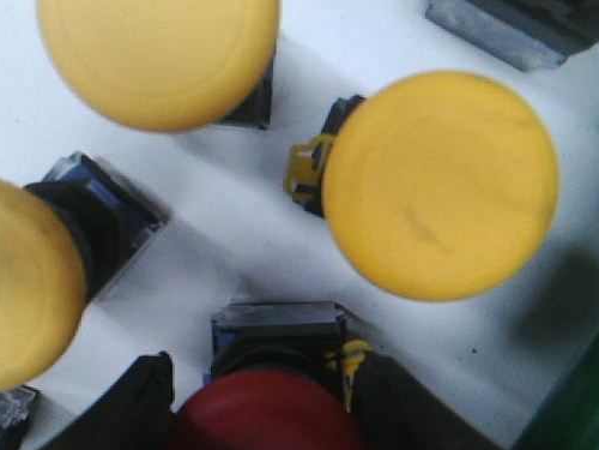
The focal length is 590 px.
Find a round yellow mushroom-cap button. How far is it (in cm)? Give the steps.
Position in the image: (440, 185)
Edge pixels: (335, 239), (546, 133)
Span in the image = sqrt((546 - 335)^2 + (239 - 133)^2) = 236 px
True span: about 3.7 cm
Depth = focal length * true span / span in the image = 590 * 3.7 / 236 = 9.2 cm
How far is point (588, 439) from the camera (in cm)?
10.9
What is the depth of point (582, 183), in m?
0.169
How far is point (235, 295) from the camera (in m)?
0.175
